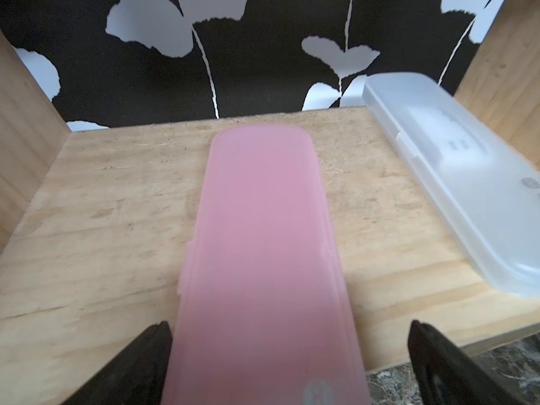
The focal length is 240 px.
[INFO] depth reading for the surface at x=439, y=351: 7 cm.
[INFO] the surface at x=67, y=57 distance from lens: 31 cm.
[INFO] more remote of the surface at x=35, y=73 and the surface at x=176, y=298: The surface at x=35, y=73.
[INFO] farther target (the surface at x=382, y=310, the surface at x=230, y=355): The surface at x=382, y=310.
